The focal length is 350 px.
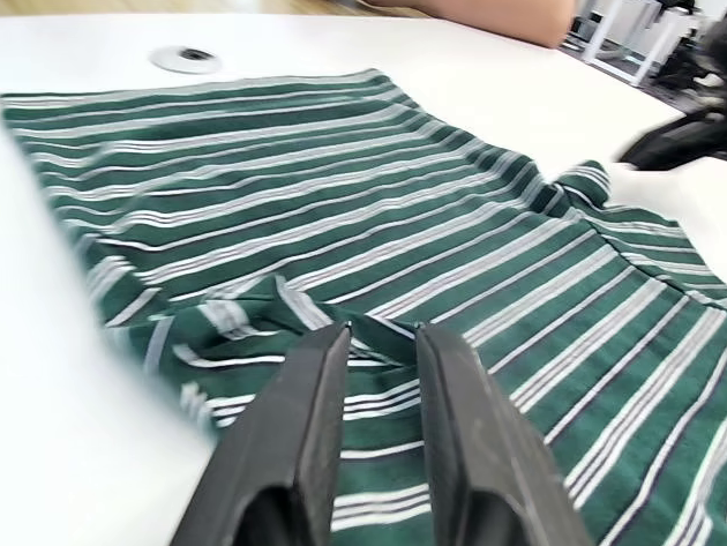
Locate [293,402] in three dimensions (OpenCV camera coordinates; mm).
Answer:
(-13, 24, 62)

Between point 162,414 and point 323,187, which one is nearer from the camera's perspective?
point 162,414

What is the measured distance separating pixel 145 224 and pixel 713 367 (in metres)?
0.320

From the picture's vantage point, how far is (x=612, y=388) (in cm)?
17.1

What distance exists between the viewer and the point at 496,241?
0.771 ft

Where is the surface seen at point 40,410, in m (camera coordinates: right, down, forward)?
(-0.114, 0.048, 0.122)

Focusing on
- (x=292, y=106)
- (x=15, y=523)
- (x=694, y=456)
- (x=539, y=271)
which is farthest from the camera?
(x=292, y=106)

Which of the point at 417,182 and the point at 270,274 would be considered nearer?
the point at 270,274

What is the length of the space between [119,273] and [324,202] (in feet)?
0.388

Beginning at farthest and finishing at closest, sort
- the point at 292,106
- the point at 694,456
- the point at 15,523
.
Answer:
the point at 292,106 > the point at 694,456 > the point at 15,523

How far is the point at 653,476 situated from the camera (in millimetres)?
141

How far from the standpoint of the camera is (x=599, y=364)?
0.591 feet

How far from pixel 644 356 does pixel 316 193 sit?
0.216 metres

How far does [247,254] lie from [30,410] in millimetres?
104

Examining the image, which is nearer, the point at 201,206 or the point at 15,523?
the point at 15,523

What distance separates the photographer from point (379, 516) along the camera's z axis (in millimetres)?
119

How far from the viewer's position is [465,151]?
1.025ft

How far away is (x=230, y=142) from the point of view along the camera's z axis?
25.5 cm

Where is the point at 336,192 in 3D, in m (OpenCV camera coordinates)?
(-0.018, -0.054, 0.240)

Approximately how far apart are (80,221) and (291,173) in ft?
0.392

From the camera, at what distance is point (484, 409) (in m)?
0.061

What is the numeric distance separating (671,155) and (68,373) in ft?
1.360

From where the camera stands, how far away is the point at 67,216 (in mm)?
180
